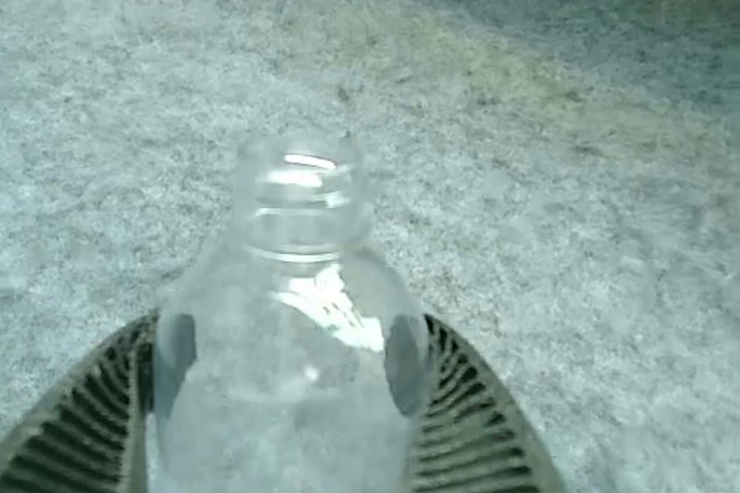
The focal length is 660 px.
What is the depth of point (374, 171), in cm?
24.6
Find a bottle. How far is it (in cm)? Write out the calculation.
Pixel: (291, 381)
Endpoints: (155, 343), (427, 345)
Span in pixels = sqrt((427 - 155)^2 + (345 - 343)^2) = 272 px
Real span: about 4.5 cm
Depth = focal length * real span / span in pixels = 660 * 4.5 / 272 = 10.9 cm
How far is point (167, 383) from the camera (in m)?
0.11
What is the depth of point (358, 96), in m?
0.27
